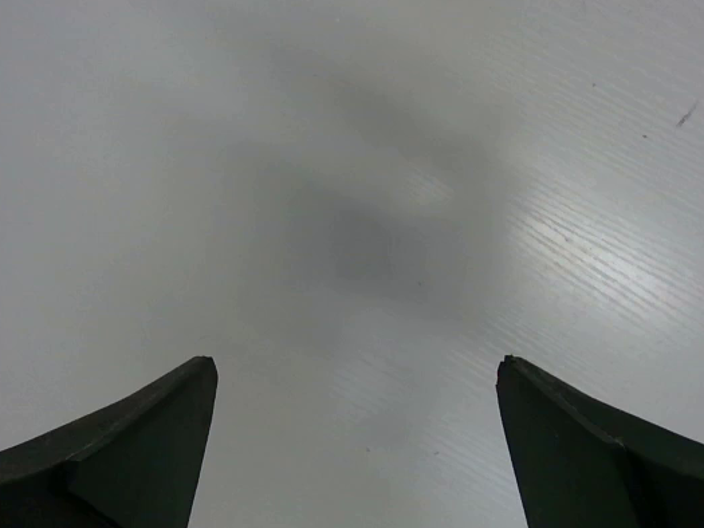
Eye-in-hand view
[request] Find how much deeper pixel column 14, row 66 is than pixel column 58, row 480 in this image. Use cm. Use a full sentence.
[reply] Along the viewing axis, pixel column 14, row 66 lies beyond pixel column 58, row 480 by 24.9 centimeters.
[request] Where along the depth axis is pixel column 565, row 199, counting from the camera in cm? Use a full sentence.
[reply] Pixel column 565, row 199 lies at roughly 26.9 centimeters from the camera.
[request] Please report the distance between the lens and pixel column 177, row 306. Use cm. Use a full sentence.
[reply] From where the picture was taken, pixel column 177, row 306 is about 32.5 centimeters away.
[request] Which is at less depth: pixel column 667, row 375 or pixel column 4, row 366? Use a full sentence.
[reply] Of pixel column 667, row 375 and pixel column 4, row 366, the lower depth value goes to pixel column 667, row 375.
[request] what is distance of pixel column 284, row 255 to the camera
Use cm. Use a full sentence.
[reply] The camera sees pixel column 284, row 255 at a depth of 30.5 centimeters.
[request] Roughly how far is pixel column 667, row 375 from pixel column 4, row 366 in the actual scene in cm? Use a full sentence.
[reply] The Euclidean distance from pixel column 667, row 375 to pixel column 4, row 366 measures 41.6 centimeters.
